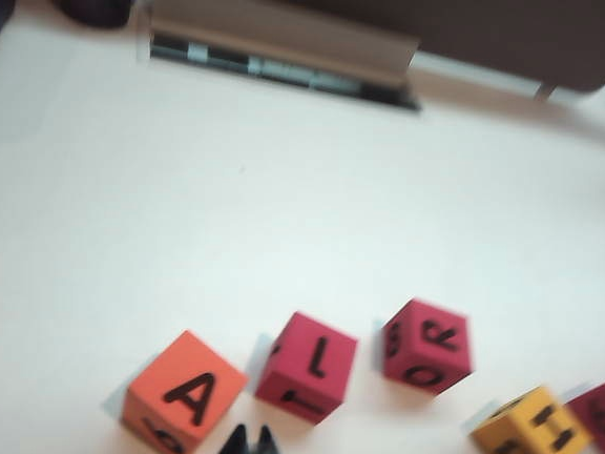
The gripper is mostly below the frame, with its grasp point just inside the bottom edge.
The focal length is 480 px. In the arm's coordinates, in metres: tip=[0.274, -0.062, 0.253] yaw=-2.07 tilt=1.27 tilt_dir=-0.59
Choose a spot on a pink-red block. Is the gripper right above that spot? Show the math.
Pink-red block: at (428, 356)
Spot straight below the gripper: below the image
Gap right in the image ≈ 0.161 m
Gap up in the image ≈ 0.149 m
Image right, in the arm's axes = (cos(yaw), sin(yaw)) = (cos(-2.07), sin(-2.07)) = (-0.479, -0.878)
Image up, in the arm's axes = (-sin(yaw), cos(yaw)) = (0.878, -0.479)
Move = gap right × image right + gap up × image up = 0.161 × (-0.479, -0.878) + 0.149 × (0.878, -0.479) = (0.054, -0.213) m
New position = tip + move = (0.274, -0.062) + (0.054, -0.213) = (0.328, -0.275) m
Distance to move = √(0.054² + (-0.213)²) = 0.220 m
Lined up (within 0.02 m)? 0.220 ≥ 0.02, so no
